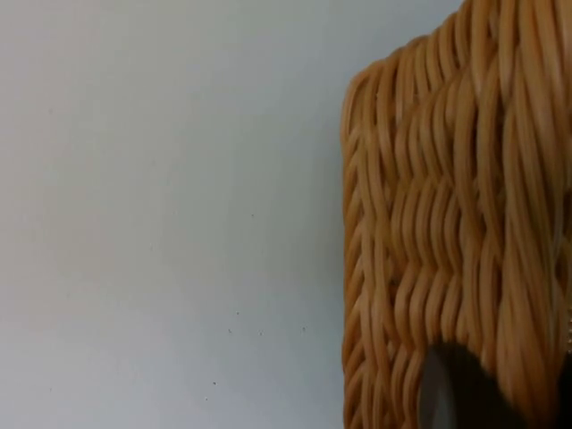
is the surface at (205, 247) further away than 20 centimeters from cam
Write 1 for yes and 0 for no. 1
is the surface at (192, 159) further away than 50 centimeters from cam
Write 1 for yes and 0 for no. 0
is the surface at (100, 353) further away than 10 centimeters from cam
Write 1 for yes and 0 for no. 1
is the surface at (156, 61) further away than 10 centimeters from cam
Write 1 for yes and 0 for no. 1
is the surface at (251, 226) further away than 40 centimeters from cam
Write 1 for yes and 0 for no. 0
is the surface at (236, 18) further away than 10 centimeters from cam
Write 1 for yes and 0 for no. 1
